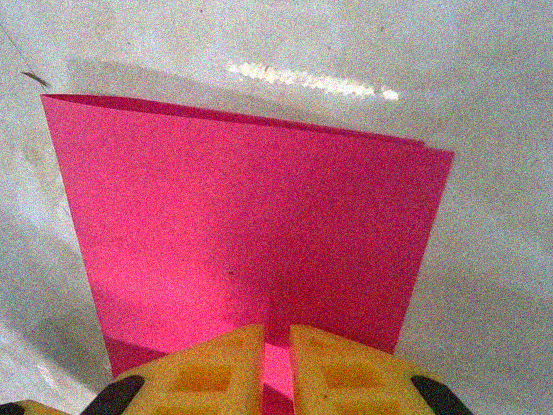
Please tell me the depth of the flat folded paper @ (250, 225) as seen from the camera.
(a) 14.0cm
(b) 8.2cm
b
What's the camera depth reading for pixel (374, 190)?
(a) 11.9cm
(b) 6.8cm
b
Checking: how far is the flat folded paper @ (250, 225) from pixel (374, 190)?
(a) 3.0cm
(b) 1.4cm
a
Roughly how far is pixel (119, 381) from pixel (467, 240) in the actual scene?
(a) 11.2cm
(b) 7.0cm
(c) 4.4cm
b
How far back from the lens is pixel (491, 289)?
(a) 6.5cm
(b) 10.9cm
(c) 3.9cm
a
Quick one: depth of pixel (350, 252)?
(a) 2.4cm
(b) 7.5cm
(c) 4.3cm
b
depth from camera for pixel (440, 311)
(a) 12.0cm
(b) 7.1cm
b
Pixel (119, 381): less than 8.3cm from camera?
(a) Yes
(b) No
a
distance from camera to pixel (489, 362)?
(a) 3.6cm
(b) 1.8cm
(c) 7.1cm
c
